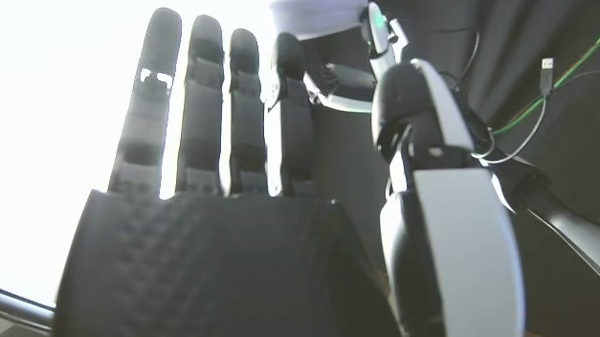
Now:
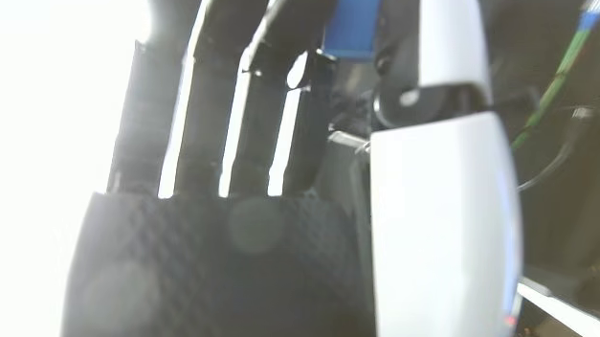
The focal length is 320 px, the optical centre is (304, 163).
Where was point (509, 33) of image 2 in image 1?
[579, 33]
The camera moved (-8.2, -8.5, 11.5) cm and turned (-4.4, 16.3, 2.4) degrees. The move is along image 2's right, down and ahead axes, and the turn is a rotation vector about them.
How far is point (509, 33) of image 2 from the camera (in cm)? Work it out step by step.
In image 1: (579, 33)
Lens distortion: too large to triangulate
Estimated depth ≈ 78.7 cm
